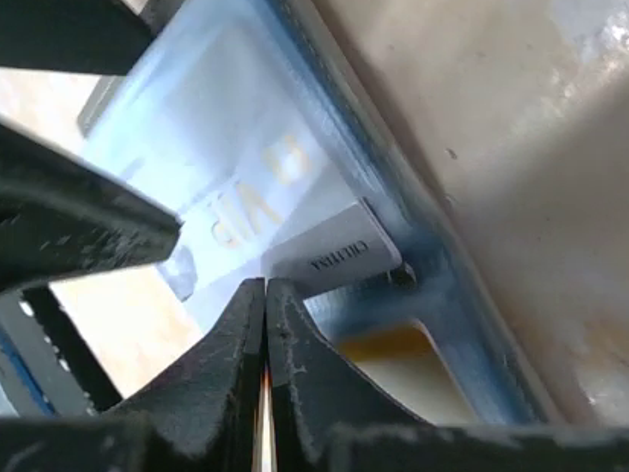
Input: So how far away from us is point 293,38 in this picture?
Output: Somewhere near 12.1 centimeters.
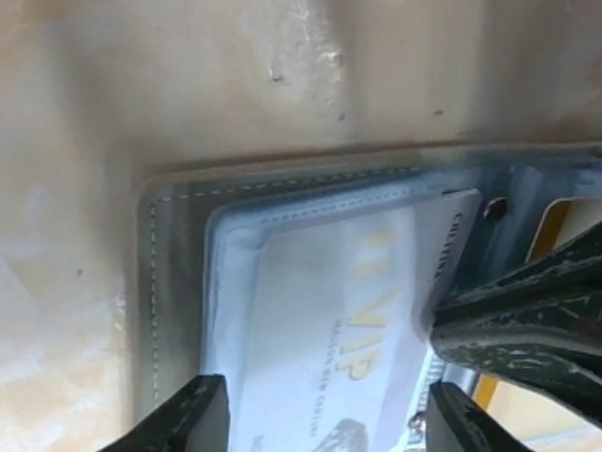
Input: So how far away from us is point 7,58 in this picture?
Output: Somewhere near 11.9 centimeters.
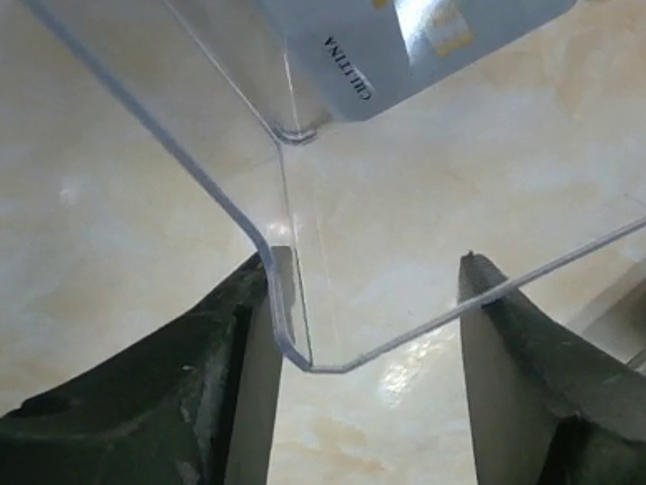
Input: So how far away from us is point 376,140 in this picture?
Output: Somewhere near 16.9 centimeters.
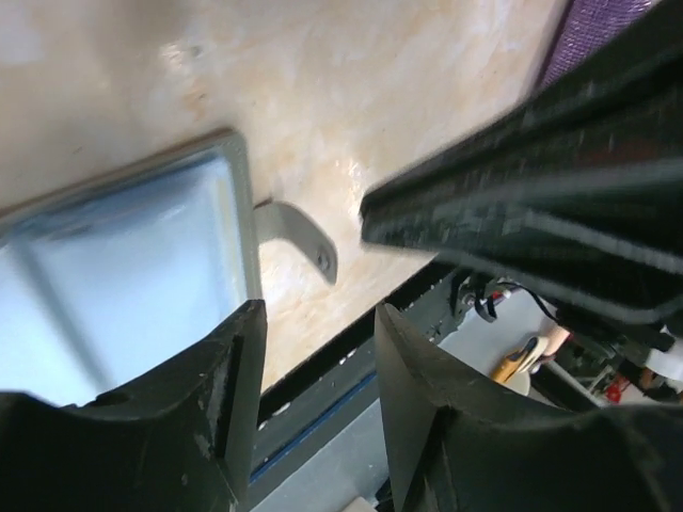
Input: So how far away from us is point 104,29 in this picture?
Output: Somewhere near 12.2 centimeters.
